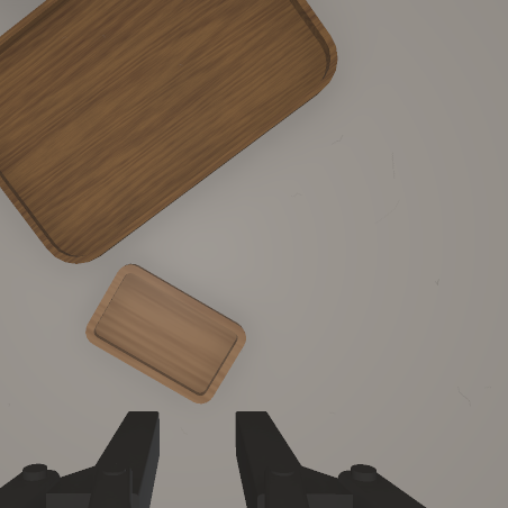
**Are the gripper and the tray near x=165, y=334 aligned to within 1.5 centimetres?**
no

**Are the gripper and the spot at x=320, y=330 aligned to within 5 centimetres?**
no

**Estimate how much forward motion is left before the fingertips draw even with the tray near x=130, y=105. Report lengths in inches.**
10.7

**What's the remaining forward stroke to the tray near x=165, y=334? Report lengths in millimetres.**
283

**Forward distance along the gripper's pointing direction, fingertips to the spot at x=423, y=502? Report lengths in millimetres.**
298

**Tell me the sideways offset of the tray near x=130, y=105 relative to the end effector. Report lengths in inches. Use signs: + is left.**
2.0

